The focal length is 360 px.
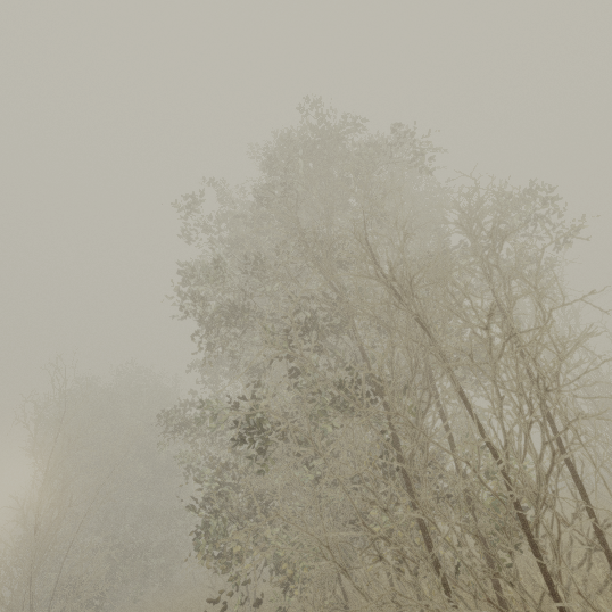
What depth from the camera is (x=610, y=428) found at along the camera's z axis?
14.1 metres

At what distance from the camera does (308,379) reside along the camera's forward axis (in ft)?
26.9

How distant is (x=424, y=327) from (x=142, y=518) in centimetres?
2647

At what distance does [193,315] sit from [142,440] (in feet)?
62.2

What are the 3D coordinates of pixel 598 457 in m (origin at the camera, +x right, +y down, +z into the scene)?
(10.24, 5.30, 13.68)

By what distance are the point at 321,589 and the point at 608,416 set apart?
12.8 metres

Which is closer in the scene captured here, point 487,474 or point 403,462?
point 403,462

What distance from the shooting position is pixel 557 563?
433 cm

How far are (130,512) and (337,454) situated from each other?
23391mm

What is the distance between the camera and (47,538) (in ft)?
47.1

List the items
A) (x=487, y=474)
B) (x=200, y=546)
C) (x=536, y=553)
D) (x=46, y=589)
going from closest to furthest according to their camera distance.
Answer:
(x=536, y=553)
(x=487, y=474)
(x=200, y=546)
(x=46, y=589)

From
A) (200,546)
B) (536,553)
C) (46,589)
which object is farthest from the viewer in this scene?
(46,589)

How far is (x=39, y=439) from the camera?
84.4 ft

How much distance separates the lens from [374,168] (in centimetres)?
1123

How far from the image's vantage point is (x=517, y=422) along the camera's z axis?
14.8 ft

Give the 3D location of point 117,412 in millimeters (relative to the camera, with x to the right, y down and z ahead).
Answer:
(-14537, 8098, 27464)

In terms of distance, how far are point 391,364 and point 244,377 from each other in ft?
36.7

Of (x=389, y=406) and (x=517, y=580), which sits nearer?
(x=517, y=580)

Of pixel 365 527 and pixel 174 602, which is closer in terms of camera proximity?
pixel 365 527

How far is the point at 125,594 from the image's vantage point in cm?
2666

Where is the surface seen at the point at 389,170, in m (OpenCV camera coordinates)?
(3.64, -6.05, 16.11)

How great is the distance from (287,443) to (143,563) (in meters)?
20.0

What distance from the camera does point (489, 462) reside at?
7778 mm
